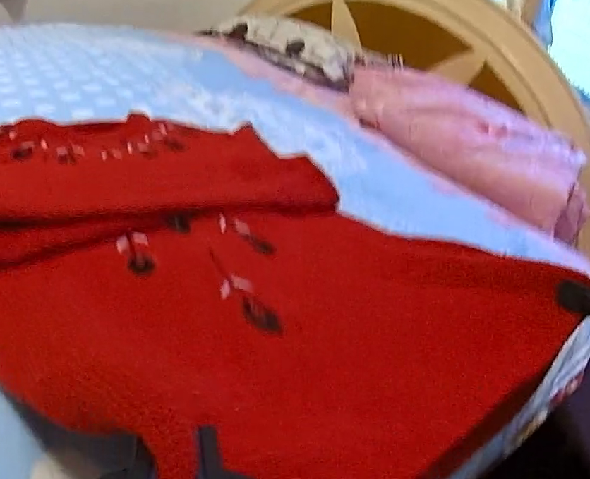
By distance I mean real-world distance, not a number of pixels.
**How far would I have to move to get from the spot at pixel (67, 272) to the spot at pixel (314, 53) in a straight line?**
The distance is about 116.8 cm.

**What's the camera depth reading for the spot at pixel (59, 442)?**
It's 15.2 cm away.

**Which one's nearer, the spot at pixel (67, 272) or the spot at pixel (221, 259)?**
Looks like the spot at pixel (67, 272).

